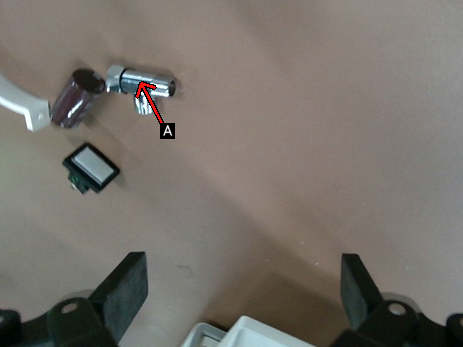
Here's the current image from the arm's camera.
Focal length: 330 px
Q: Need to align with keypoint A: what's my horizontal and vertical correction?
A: left by 9.6 cm, then up by 10.6 cm
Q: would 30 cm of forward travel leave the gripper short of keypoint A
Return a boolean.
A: false
